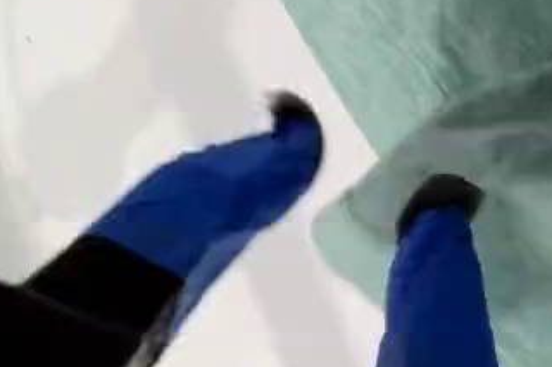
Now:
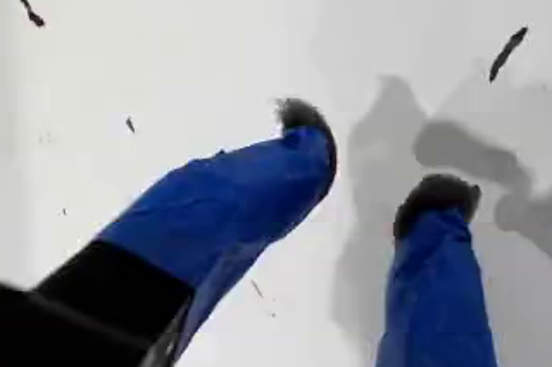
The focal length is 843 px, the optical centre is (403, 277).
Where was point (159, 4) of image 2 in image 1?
out of view
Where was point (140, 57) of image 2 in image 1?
out of view
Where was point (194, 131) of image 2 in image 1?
out of view
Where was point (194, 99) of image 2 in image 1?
out of view
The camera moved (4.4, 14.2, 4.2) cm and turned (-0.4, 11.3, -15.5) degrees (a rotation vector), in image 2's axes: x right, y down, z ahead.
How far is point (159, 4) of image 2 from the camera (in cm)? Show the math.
Match in image 1: out of view, so can't triangulate
Estimated depth ≈ 22.6 cm
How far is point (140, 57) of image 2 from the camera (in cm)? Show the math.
Match in image 1: out of view, so can't triangulate
Estimated depth ≈ 23.3 cm
